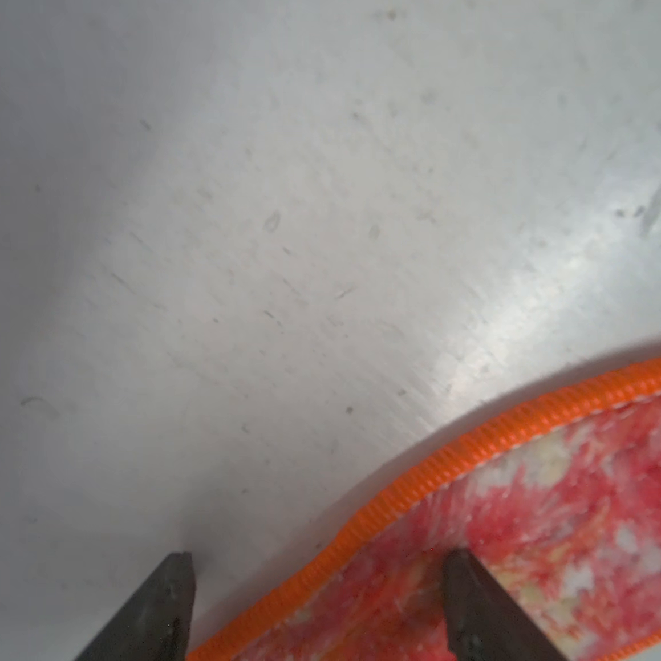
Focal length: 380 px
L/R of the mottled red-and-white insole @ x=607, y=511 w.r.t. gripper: right
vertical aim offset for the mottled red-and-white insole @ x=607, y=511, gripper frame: up by 0.5 inches
